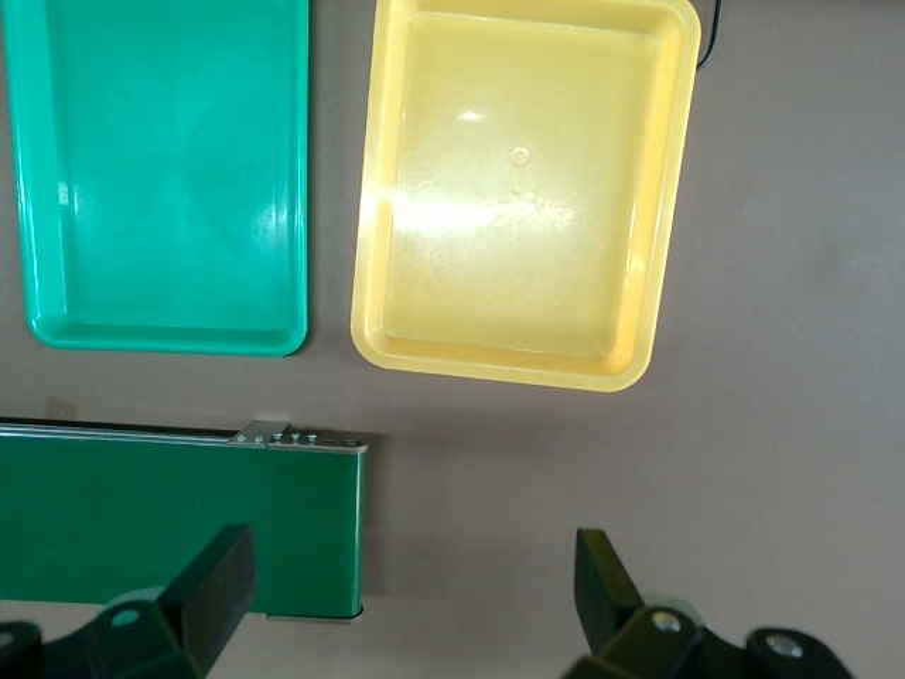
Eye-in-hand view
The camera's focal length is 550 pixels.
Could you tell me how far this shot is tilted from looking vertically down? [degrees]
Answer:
8
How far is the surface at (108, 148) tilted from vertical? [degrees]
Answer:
90
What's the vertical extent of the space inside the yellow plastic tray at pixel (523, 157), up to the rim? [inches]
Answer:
1
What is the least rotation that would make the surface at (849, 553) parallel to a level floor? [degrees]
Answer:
0
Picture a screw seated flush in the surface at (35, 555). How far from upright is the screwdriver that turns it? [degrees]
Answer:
2
